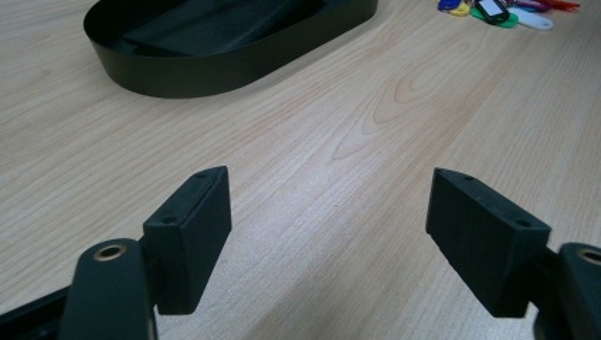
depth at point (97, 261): 63 millimetres
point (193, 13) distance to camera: 295 millimetres
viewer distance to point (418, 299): 130 millimetres
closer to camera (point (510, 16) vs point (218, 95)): Point (218, 95)
